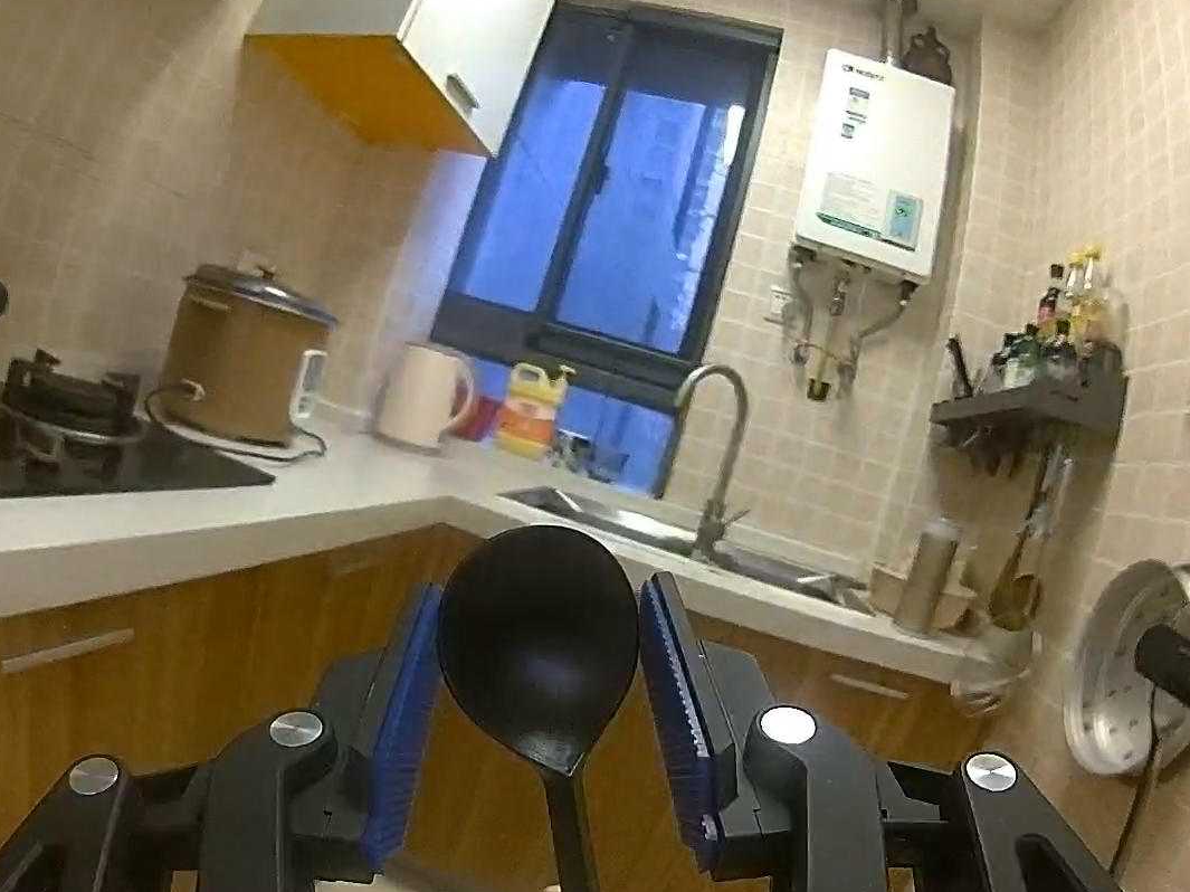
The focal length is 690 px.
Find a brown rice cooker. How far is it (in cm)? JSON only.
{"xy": [244, 358], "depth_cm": 93.8}
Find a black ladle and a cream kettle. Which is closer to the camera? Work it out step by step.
Black ladle: pixel (540, 639), depth ≈ 11.5 cm
Cream kettle: pixel (425, 391), depth ≈ 150.3 cm
Depths: 11.5 < 150.3
Closer to the camera: black ladle
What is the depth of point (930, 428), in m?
1.328
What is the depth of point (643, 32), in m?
1.734
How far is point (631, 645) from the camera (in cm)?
11.6
